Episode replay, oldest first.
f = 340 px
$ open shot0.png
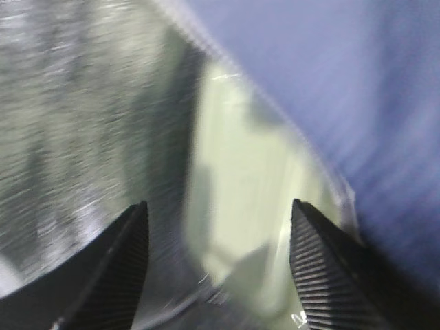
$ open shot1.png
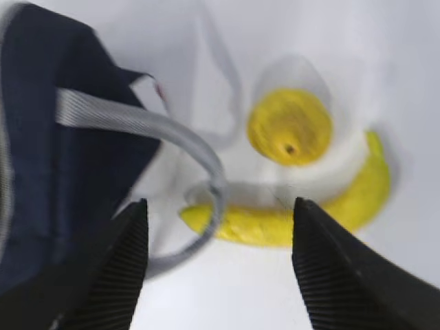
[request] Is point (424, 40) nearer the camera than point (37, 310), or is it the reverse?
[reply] point (37, 310)
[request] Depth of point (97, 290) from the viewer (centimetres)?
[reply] 7.5 centimetres
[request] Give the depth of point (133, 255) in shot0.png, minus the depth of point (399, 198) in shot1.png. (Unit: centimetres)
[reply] -18.0 centimetres
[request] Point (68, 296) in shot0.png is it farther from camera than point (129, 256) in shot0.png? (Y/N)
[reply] N
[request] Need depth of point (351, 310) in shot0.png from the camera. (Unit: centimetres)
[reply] 7.1 centimetres
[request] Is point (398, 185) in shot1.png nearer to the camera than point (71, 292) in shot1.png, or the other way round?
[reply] point (71, 292) in shot1.png
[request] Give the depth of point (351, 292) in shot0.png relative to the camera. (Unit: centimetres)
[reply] 7.1 centimetres
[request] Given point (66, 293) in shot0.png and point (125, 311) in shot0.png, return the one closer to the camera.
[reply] point (66, 293) in shot0.png
